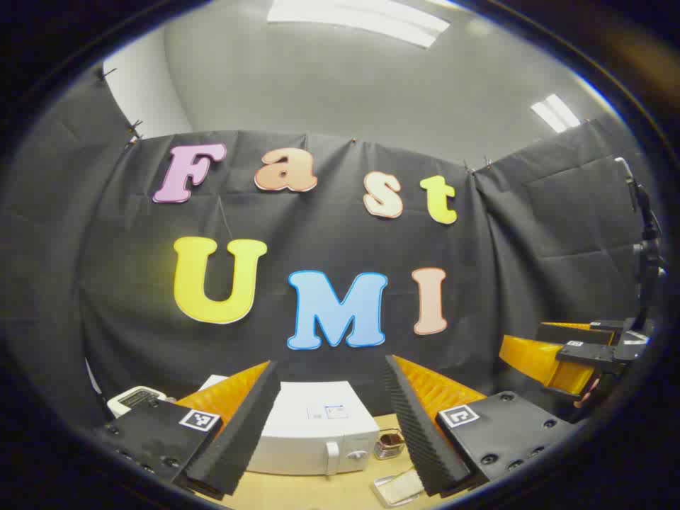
[request] Distance, the white microwave oven seen at x=314, y=428 to pixel x=186, y=380? Roughly is fine.
[reply] ~52 cm
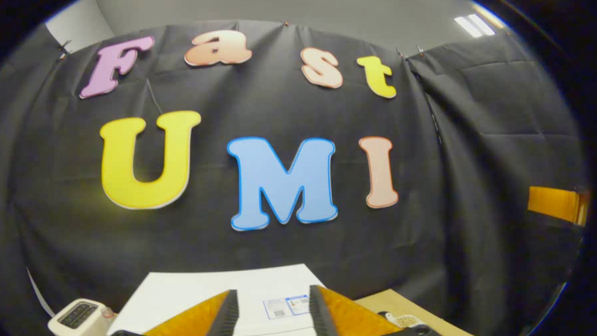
[request] Distance, pixel x=247, y=121 to the small label seen at x=281, y=308? Roughly is fine.
[reply] ~61 cm
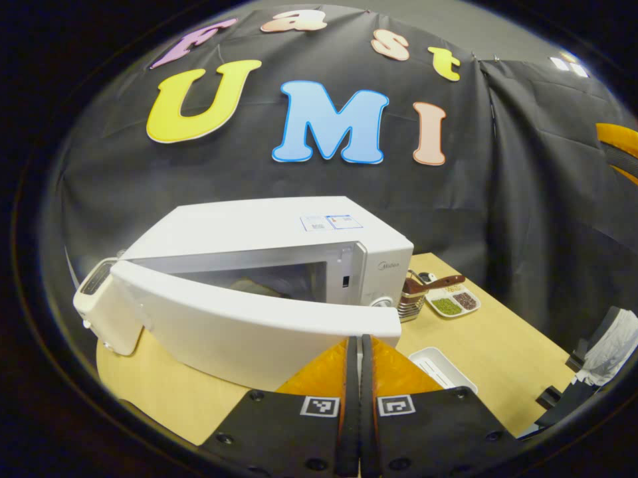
[request] Distance, the food seen at x=258, y=287 to the white tray seen at x=441, y=369? Roughly is fine.
[reply] ~43 cm
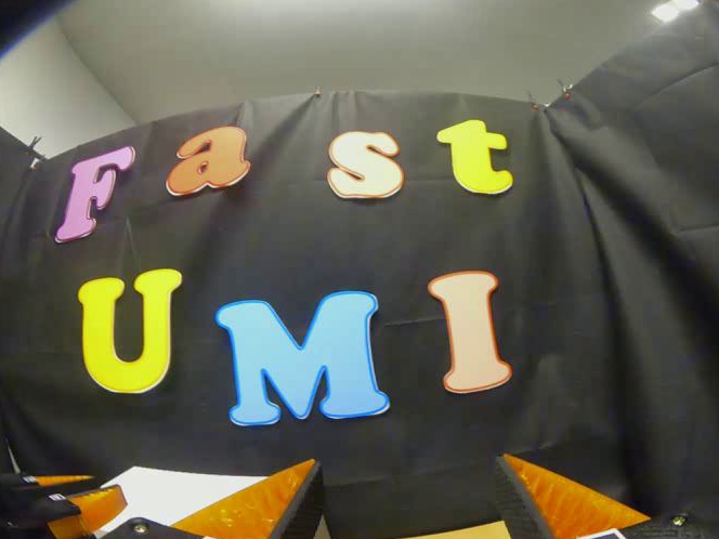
[request] Distance, pixel x=129, y=336 to pixel x=615, y=482? Roughly is fine.
[reply] ~124 cm
